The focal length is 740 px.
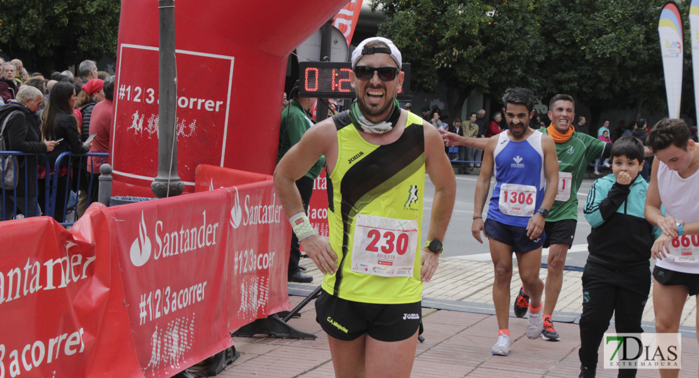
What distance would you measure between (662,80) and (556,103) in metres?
24.6

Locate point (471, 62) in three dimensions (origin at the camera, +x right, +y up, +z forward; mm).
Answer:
(4283, 4460, 25891)

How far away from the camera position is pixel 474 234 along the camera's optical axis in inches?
247

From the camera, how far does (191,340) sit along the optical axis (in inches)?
192

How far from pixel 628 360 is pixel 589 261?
733 mm

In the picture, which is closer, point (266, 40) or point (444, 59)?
point (266, 40)

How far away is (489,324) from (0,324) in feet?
15.3

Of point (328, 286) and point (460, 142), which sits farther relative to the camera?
point (460, 142)

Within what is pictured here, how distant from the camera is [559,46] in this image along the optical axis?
29.5 metres

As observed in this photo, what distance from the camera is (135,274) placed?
4133 mm

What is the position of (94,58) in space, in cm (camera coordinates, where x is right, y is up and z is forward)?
(-844, 432, 2436)

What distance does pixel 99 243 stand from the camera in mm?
3795

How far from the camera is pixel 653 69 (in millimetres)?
29094

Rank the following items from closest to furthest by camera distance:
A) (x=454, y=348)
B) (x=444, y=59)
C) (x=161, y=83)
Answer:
(x=161, y=83) → (x=454, y=348) → (x=444, y=59)

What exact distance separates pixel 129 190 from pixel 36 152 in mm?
2155

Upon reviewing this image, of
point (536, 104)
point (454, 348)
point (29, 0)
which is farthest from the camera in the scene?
point (536, 104)

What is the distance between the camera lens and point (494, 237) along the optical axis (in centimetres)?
627

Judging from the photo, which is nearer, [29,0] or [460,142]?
[460,142]

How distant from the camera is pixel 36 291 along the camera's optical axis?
3.40 metres

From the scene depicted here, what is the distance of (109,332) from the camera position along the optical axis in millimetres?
3910

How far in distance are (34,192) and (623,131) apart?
85.1 ft

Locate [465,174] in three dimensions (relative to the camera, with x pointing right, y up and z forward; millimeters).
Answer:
(3659, 469, 23328)

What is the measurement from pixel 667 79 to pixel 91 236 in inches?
454
